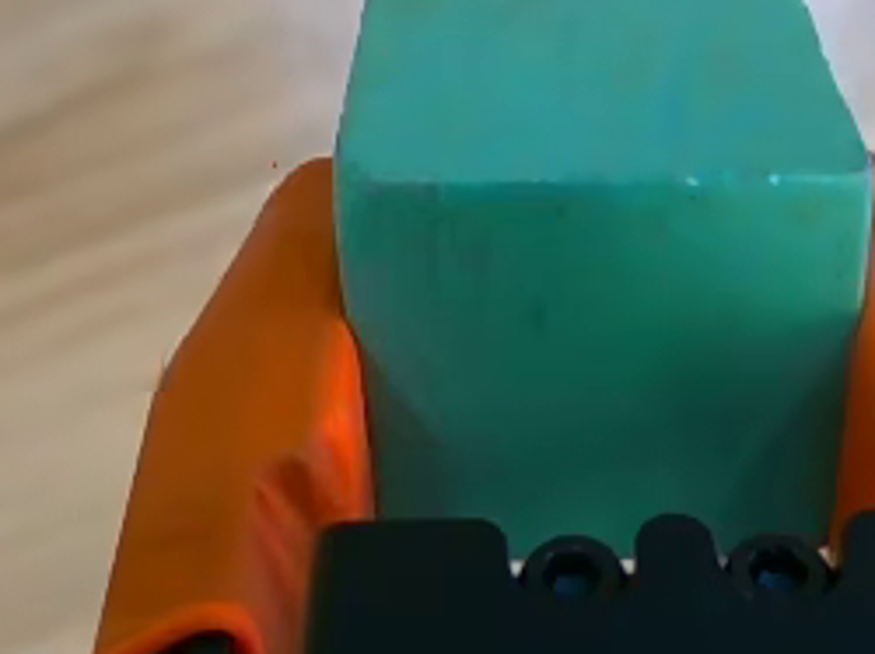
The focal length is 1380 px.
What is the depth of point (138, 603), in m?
0.087
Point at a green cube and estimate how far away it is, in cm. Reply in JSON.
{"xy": [593, 194], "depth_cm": 10.2}
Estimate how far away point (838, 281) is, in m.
0.106
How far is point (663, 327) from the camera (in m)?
0.107
